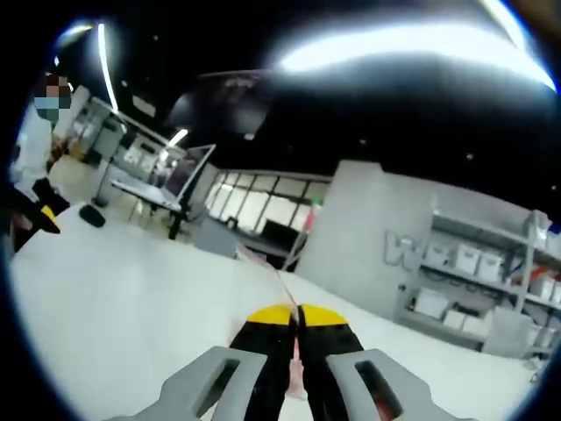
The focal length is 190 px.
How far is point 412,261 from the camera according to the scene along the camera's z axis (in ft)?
6.957

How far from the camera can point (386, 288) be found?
218.1 centimetres

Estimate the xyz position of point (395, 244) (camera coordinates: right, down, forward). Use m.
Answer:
(1.460, 0.367, 2.319)

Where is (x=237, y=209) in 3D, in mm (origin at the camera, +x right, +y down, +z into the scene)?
(-1513, -253, 5026)

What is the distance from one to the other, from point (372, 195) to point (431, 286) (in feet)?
5.403

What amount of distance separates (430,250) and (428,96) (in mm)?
1747

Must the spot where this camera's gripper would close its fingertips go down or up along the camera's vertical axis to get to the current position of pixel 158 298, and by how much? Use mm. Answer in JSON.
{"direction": "down", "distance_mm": 85}

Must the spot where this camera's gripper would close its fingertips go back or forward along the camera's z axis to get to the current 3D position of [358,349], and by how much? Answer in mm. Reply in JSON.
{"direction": "back", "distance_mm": 69}

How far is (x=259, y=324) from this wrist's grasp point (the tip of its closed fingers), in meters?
0.056

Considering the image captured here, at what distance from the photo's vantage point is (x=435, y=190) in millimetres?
2178

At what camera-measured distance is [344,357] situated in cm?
5.4

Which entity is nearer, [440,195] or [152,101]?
[440,195]

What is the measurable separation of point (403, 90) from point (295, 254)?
271.7cm

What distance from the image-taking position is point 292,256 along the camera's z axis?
281.7 centimetres

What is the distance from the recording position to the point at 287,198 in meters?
4.356

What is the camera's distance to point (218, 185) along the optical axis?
5671mm

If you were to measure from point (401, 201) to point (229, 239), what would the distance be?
248.4 cm

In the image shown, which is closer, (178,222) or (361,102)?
(178,222)

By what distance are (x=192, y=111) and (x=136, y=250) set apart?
621mm

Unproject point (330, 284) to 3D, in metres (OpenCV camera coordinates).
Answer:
(0.551, 0.969, 2.557)

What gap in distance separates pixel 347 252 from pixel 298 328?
8.811 ft

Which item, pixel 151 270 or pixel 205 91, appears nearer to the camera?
pixel 151 270

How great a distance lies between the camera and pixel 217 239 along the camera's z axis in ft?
7.372

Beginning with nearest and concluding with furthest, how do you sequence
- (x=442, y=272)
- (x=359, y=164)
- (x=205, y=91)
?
(x=205, y=91) → (x=442, y=272) → (x=359, y=164)

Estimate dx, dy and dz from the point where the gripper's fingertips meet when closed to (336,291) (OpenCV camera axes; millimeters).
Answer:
(620, 1001, 2352)

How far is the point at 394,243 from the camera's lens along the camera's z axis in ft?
7.637

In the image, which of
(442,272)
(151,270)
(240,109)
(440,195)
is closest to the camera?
(151,270)
